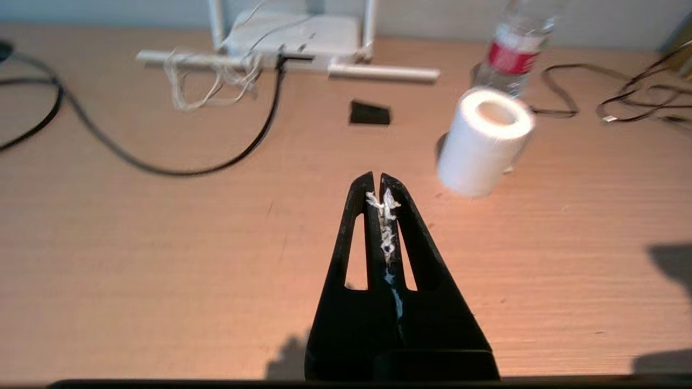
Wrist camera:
In this image, is the spot at pixel <560, 92> over 100 cm away from the camera? Return a boolean.
False

From the camera, how far is the spot at pixel <617, 332>?
33.1 cm

What is the distance between the camera and the spot at pixel <543, 157>?
45.6 cm

Tell me: the spot at pixel <41, 23> or the spot at pixel <297, 120>, which is nearer the camera?
The spot at pixel <297, 120>

For the spot at pixel <211, 94> and the spot at pixel <313, 297>, which is farther from the camera?
The spot at pixel <211, 94>

How far is the spot at pixel <297, 120> from the spot at pixel <543, 157>?
32.6 cm

